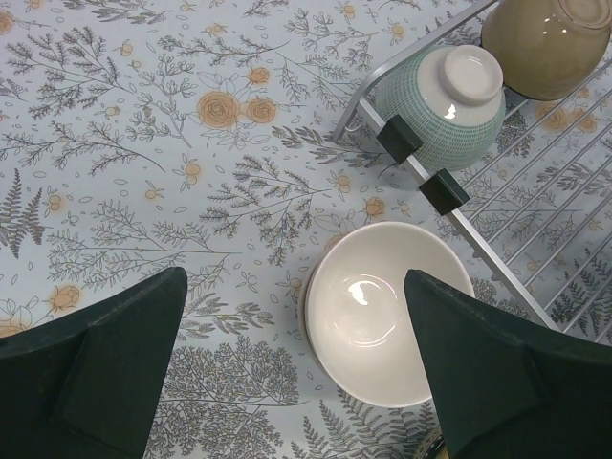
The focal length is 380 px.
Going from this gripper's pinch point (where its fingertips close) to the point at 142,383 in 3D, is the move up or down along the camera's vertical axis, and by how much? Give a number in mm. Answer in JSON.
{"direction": "down", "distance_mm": 26}

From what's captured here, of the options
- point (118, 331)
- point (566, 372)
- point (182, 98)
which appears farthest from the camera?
point (182, 98)

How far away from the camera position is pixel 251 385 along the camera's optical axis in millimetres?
299

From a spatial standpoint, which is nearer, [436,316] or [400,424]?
[436,316]

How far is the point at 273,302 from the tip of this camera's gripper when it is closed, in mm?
175

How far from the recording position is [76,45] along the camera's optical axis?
1.155ft

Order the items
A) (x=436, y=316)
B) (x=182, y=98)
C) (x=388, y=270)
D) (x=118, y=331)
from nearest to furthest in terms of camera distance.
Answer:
(x=118, y=331) → (x=436, y=316) → (x=388, y=270) → (x=182, y=98)

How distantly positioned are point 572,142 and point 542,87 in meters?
0.11

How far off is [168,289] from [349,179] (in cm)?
25.3

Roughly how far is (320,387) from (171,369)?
0.395 feet

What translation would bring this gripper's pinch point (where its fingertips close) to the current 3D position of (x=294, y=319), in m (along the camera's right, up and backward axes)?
(-0.002, -0.055, -0.168)

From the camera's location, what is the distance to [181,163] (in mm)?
337

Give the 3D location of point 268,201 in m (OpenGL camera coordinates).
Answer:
(-0.027, 0.029, -0.339)

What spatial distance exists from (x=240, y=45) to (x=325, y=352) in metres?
0.31

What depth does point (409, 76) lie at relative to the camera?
28.7 centimetres

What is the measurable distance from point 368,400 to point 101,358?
0.577 ft

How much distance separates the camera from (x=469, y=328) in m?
0.10

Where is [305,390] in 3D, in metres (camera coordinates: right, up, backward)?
(0.006, -0.128, -0.304)

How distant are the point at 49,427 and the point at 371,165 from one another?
33.1 centimetres

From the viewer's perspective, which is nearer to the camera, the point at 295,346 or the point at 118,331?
the point at 118,331

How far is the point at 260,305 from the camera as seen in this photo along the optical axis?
12.44 inches

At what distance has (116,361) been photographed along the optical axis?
0.09 m

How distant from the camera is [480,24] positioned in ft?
1.40

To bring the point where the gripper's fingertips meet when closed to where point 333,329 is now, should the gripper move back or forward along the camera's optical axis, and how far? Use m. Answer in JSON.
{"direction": "forward", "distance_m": 0.131}

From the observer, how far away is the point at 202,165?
1.114ft

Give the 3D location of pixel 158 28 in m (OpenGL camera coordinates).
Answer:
(-0.139, 0.203, -0.369)

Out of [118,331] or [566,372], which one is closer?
[566,372]
